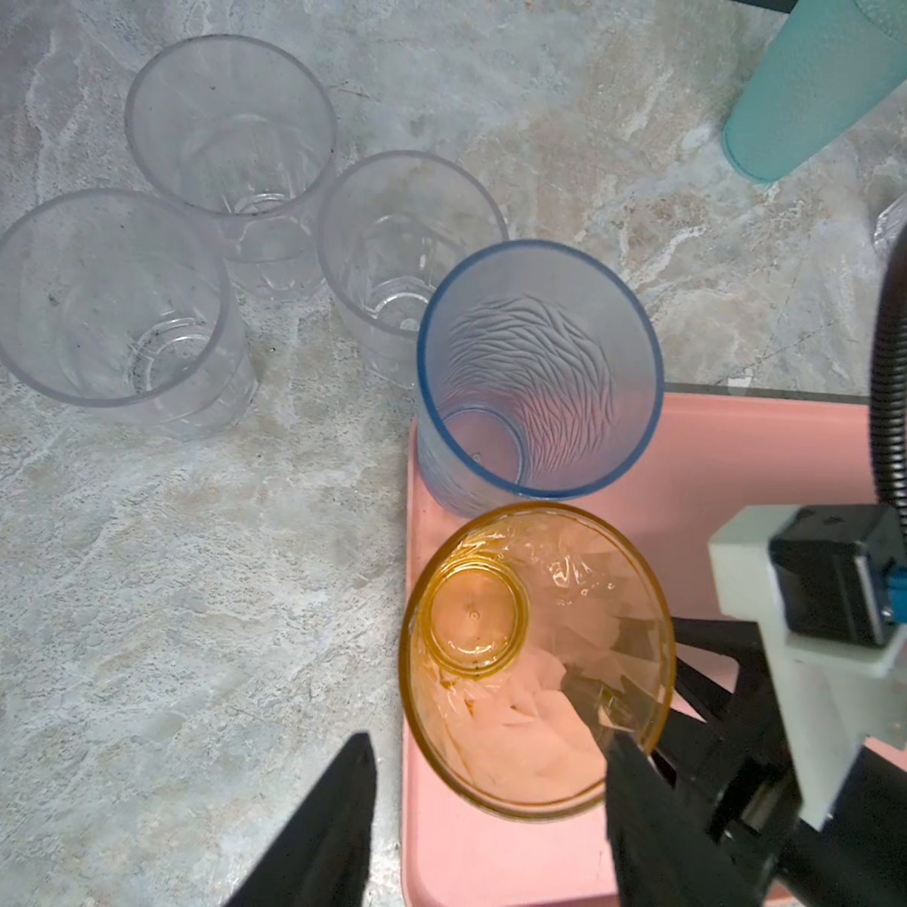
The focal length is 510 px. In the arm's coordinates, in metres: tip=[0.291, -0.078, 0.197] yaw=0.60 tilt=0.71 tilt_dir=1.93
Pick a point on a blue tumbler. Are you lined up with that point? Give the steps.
Blue tumbler: pixel (845, 51)
Going straight down, the gripper lands at: (425, 639)
Gap right in the picture ≈ 0.225 m
Gap up in the picture ≈ 0.302 m
Picture right, in the arm's axes = (cos(yaw), sin(yaw)) = (cos(0.60), sin(0.60)) = (0.825, 0.565)
Picture up, in the arm's axes = (-sin(yaw), cos(yaw)) = (-0.565, 0.825)
Move = gap right × picture right + gap up × picture up = 0.225 × (0.825, 0.565) + 0.302 × (-0.565, 0.825) = (0.015, 0.376) m
Goal = tip + move = (0.291, -0.078) + (0.015, 0.376) = (0.306, 0.298) m
Length of the move = √(0.015² + 0.376²) = 0.376 m
Lined up (within 0.02 m)? 0.376 ≥ 0.02, so no
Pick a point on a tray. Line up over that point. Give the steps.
Tray: pixel (735, 451)
Going straight down, the gripper lands at: (425, 639)
Gap right in the picture ≈ 0.198 m
Gap up in the picture ≈ 0.104 m
Picture right, in the arm's axes = (cos(yaw), sin(yaw)) = (cos(0.60), sin(0.60)) = (0.825, 0.565)
Picture up, in the arm's axes = (-sin(yaw), cos(yaw)) = (-0.565, 0.825)
Move = gap right × picture right + gap up × picture up = 0.198 × (0.825, 0.565) + 0.104 × (-0.565, 0.825) = (0.105, 0.198) m
Goal = tip + move = (0.291, -0.078) + (0.105, 0.198) = (0.396, 0.120) m
Length of the move = √(0.105² + 0.198²) = 0.224 m
Already lined up (within 0.02 m)? 0.224 ≥ 0.02, so no
